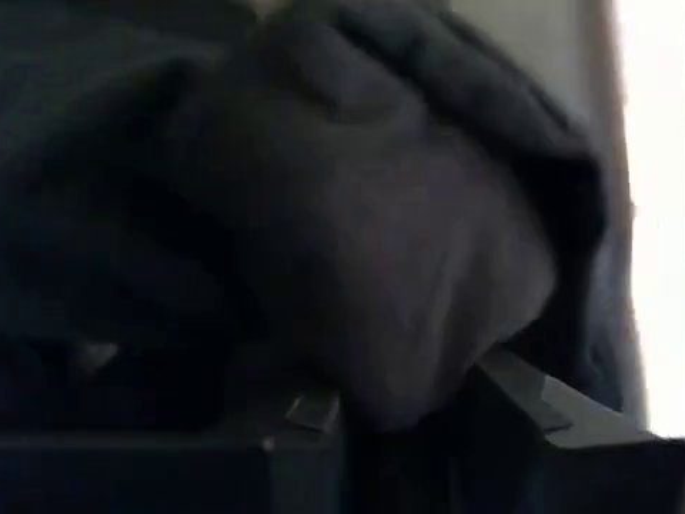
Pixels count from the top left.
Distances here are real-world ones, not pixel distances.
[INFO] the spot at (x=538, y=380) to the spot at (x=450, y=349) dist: 0.6 inches
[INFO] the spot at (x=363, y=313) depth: 3.0 inches
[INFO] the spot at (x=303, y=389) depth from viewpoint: 2.6 inches
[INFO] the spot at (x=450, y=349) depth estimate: 3.2 inches
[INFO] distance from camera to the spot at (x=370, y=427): 3.0 inches
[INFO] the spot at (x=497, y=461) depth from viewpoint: 2.9 inches
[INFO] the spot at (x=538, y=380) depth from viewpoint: 2.7 inches
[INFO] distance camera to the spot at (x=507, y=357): 3.1 inches
